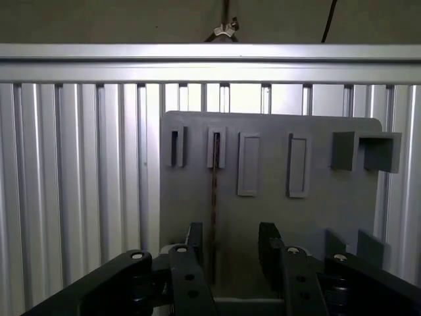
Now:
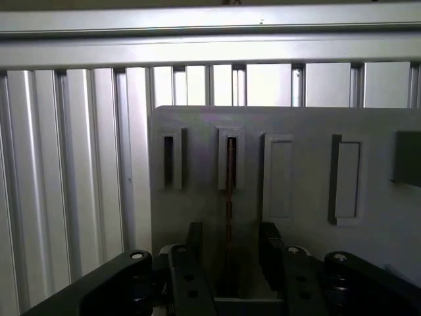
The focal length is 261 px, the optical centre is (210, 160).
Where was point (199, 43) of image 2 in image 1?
[197, 68]
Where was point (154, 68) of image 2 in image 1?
[166, 85]
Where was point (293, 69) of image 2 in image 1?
[263, 87]
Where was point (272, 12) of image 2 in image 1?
[247, 48]
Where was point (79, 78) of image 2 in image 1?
[112, 90]
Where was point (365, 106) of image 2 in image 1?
[313, 114]
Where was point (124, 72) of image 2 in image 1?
[144, 87]
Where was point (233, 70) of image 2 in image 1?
[220, 87]
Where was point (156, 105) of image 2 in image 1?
[166, 110]
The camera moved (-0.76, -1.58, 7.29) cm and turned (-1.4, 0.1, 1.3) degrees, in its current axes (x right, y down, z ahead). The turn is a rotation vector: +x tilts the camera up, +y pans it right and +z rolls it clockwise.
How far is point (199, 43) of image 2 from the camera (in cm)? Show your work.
In image 1: (197, 68)
Lens distortion: small
Corrected for the turn = (197, 68) rotated by (1.4, -0.1, -1.3) degrees = (194, 61)
Disparity in y = 61 - 43 = 18 px
Pixels from centre = 61 - 160 = -99 px
Depth = (focal length × move down - pixels from centre × move ahead) / disparity = (261 × (-1.58) - (-99) × 7.29) / 18 = (-412.38 - (-721.71)) / 18 = 309.33 / 18 = 17.2 cm
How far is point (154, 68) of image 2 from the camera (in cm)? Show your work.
In image 1: (166, 85)
Lens distortion: small
Corrected for the turn = (166, 85) rotated by (1.4, -0.1, -1.3) degrees = (163, 79)
Disparity in y = 79 - 68 = 11 px
Pixels from centre = 79 - 160 = -81 px
Depth = (focal length × move down - pixels from centre × move ahead) / disparity = (261 × (-1.58) - (-81) × 7.29) / 11 = (-412.38 - (-590.49)) / 11 = 178.11 / 11 = 16.2 cm
